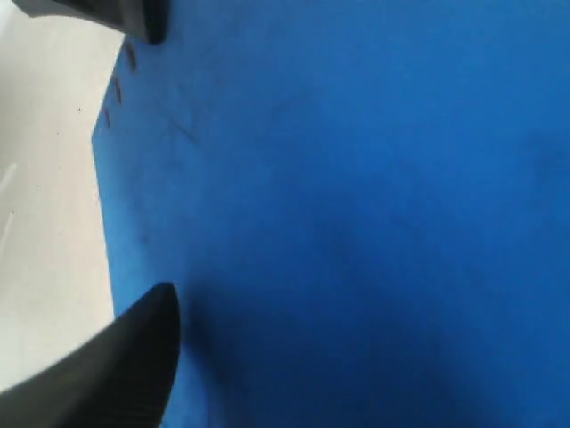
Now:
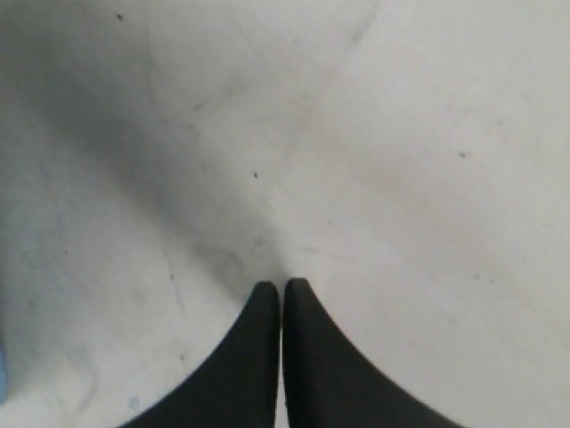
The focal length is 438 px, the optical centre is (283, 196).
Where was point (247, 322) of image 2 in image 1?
on the gripper
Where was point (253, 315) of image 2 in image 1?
on the gripper
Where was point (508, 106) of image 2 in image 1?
out of view
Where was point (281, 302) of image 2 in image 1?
on the gripper
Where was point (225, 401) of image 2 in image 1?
on the gripper
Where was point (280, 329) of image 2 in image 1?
on the gripper
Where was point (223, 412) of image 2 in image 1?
on the gripper
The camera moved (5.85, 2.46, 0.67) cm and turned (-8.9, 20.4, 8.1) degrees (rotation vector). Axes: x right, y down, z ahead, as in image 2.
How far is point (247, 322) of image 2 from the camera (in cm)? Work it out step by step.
Match in image 1: it moves with the camera, so can't triangulate
Depth ≈ 9.3 cm
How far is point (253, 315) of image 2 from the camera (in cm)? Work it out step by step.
Match in image 1: it moves with the camera, so can't triangulate
Depth ≈ 9.6 cm
